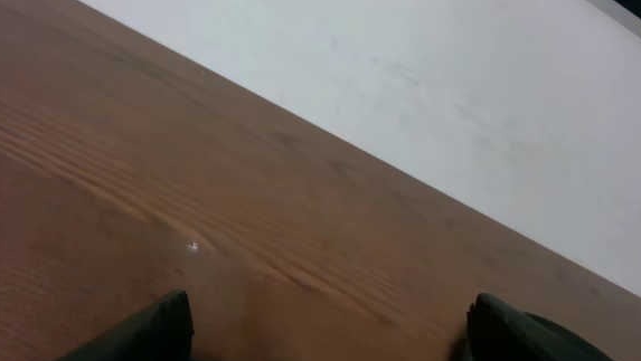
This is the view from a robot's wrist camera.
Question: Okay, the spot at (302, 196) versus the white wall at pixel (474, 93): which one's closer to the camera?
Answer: The spot at (302, 196)

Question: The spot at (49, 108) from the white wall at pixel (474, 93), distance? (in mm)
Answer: Approximately 543 mm

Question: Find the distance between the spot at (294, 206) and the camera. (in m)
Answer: Approximately 0.407 m

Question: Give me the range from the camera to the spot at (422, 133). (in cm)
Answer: Approximately 59.7 cm

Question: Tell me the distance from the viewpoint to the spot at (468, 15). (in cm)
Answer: Approximately 50.8 cm

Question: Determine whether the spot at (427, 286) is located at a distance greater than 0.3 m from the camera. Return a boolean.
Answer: True

